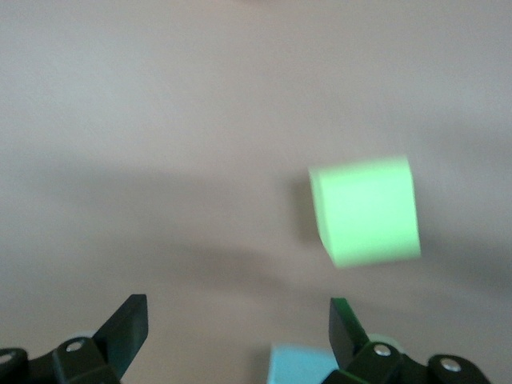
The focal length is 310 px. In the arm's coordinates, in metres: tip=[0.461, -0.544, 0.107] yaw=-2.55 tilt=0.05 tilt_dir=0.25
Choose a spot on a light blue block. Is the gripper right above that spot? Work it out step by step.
Light blue block: pixel (296, 364)
Spot straight below the gripper: (253, 255)
Gap right in the picture: about 0.038 m
Gap up in the picture: about -0.104 m
Picture right, in the arm's axes = (cos(yaw), sin(yaw)) = (cos(-2.55), sin(-2.55)) = (-0.830, -0.558)
Picture up, in the arm's axes = (-sin(yaw), cos(yaw)) = (0.558, -0.830)
Move = gap right * picture right + gap up * picture up = 0.038 * (-0.830, -0.558) + (-0.104) * (0.558, -0.830) = (-0.090, 0.065) m
Goal = tip + move = (0.461, -0.544) + (-0.090, 0.065) = (0.371, -0.479) m
Length of the move = sqrt((-0.090)^2 + 0.065^2) = 0.111 m
Lined up (within 0.02 m)? 0.111 >= 0.02, so no
